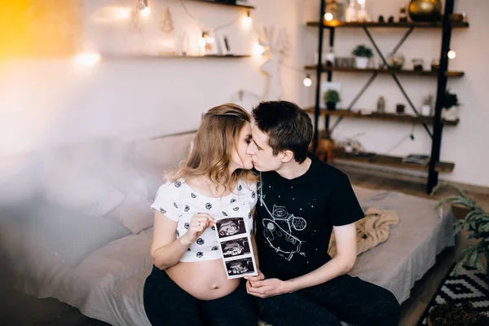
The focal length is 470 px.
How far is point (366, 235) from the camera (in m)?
2.418
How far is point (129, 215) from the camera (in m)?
2.396
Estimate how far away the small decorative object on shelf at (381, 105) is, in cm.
462.9
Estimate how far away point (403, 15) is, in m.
4.254
